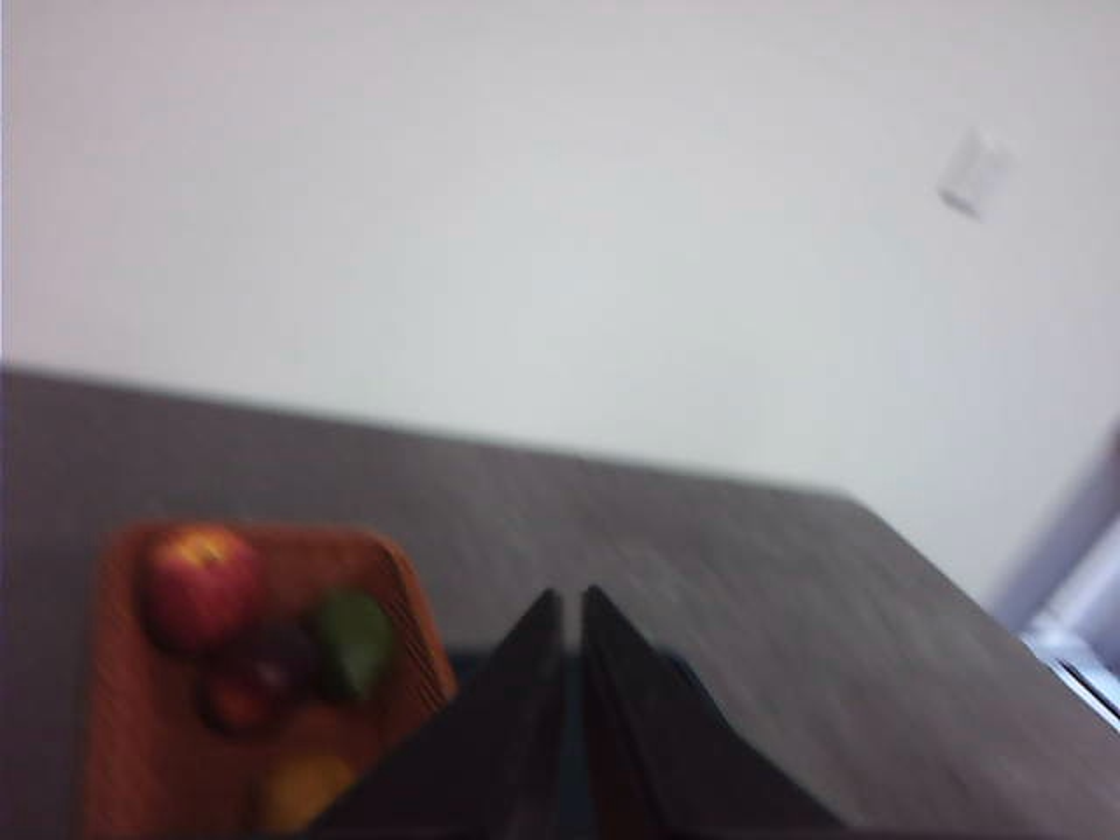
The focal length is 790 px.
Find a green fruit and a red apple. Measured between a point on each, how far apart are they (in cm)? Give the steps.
Green fruit: at (352, 629), depth ≈ 50.2 cm
Red apple: at (203, 587), depth ≈ 47.0 cm
Difference across the image ≈ 8.5 cm
Depth difference = 50.2 − 47.0 = 3.2 cm
Straight-line distance = √(difference across the image² + depth difference²) = √(8.5² + 3.2²) = 9.1 cm
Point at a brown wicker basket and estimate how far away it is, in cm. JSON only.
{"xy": [165, 777], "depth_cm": 42.5}
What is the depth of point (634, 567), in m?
0.834
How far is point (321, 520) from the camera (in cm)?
69.4
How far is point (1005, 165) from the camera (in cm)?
102.6
